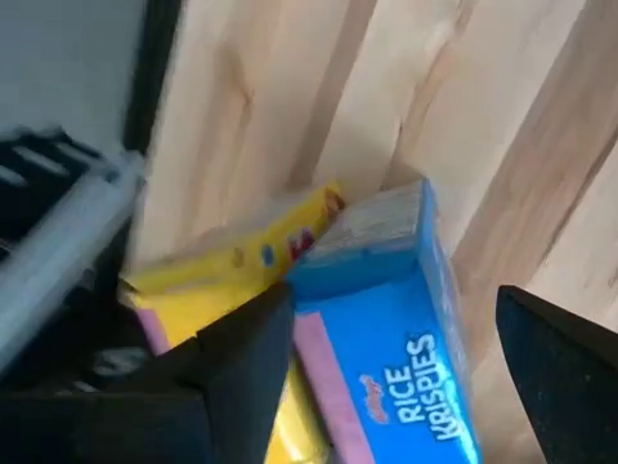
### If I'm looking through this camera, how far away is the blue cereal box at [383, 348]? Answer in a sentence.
I'd estimate 0.125 m.

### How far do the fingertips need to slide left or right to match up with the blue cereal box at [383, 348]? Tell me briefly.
0.003 m to the left, approximately.

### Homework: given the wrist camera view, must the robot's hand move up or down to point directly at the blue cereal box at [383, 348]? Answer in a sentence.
It has to go down to point at the blue cereal box at [383, 348].

